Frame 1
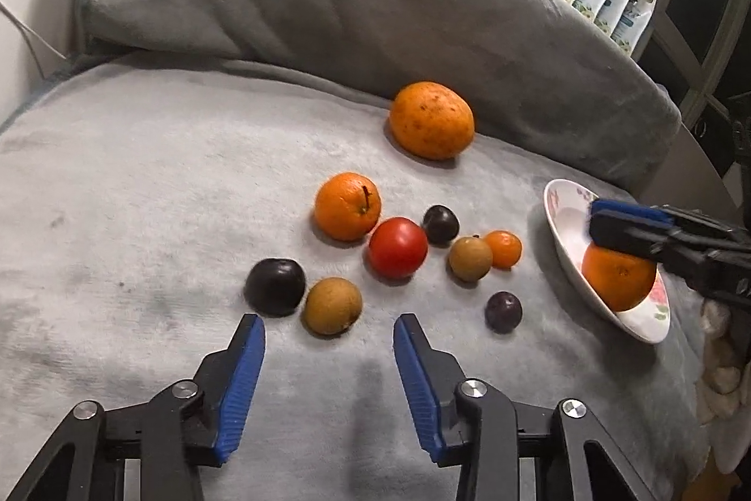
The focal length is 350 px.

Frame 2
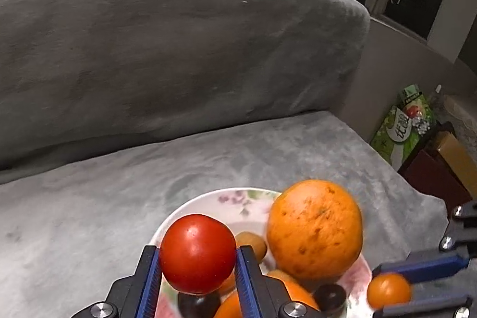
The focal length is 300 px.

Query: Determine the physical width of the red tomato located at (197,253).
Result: 2.9cm
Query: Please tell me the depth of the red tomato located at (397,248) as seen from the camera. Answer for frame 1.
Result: 17.1cm
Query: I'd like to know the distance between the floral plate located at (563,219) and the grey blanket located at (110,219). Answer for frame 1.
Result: 34.4cm
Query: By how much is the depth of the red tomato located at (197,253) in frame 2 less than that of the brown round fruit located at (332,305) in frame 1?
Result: 3.7cm
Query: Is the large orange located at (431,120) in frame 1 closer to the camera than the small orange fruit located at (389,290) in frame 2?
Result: no
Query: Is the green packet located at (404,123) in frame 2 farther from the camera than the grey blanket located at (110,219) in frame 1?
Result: yes
